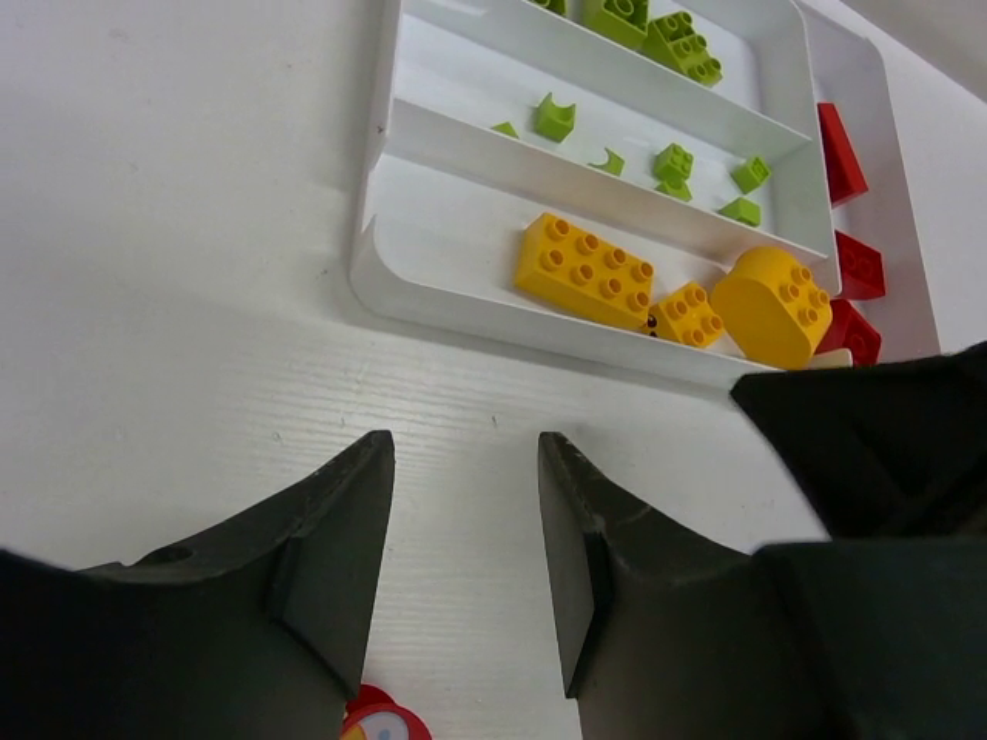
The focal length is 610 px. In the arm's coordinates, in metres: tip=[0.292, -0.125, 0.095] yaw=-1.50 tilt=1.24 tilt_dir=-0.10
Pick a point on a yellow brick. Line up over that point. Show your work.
Yellow brick: at (571, 269)
Going straight down, the gripper lands at: (372, 489)
Gap right in the picture ~ 0.077 m
Gap up in the picture ~ 0.099 m
Picture right, in the arm's axes = (cos(yaw), sin(yaw)) = (cos(-1.50), sin(-1.50)) = (0.071, -0.997)
Picture up, in the arm's axes = (-sin(yaw), cos(yaw)) = (0.997, 0.071)
Move = gap right * picture right + gap up * picture up = 0.077 * (0.071, -0.997) + 0.099 * (0.997, 0.071) = (0.104, -0.070) m
New position = tip + move = (0.292, -0.125) + (0.104, -0.070) = (0.396, -0.195) m
Length of the move = sqrt(0.104**2 + (-0.070)**2) = 0.125 m
Already lined up (within 0.02 m)? 0.125 >= 0.02, so no
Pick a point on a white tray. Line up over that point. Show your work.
White tray: at (454, 191)
Going straight down, the gripper lands at: (372, 489)
Gap right in the picture ~ 0.028 m
Gap up in the picture ~ 0.135 m
Picture right, in the arm's axes = (cos(yaw), sin(yaw)) = (cos(-1.50), sin(-1.50)) = (0.071, -0.997)
Picture up, in the arm's axes = (-sin(yaw), cos(yaw)) = (0.997, 0.071)
Move = gap right * picture right + gap up * picture up = 0.028 * (0.071, -0.997) + 0.135 * (0.997, 0.071) = (0.137, -0.018) m
New position = tip + move = (0.292, -0.125) + (0.137, -0.018) = (0.429, -0.143) m
Length of the move = sqrt(0.137**2 + (-0.018)**2) = 0.138 m
Already lined up (within 0.02 m)? 0.138 >= 0.02, so no
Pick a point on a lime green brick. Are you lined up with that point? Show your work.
Lime green brick: at (745, 211)
Going straight down, the gripper lands at: (372, 489)
Gap right in the picture ~ 0.200 m
Gap up in the picture ~ 0.164 m
Picture right, in the arm's axes = (cos(yaw), sin(yaw)) = (cos(-1.50), sin(-1.50)) = (0.071, -0.997)
Picture up, in the arm's axes = (-sin(yaw), cos(yaw)) = (0.997, 0.071)
Move = gap right * picture right + gap up * picture up = 0.200 * (0.071, -0.997) + 0.164 * (0.997, 0.071) = (0.178, -0.188) m
New position = tip + move = (0.292, -0.125) + (0.178, -0.188) = (0.470, -0.313) m
Length of the move = sqrt(0.178**2 + (-0.188)**2) = 0.259 m
Lined up (within 0.02 m)? 0.259 >= 0.02, so no
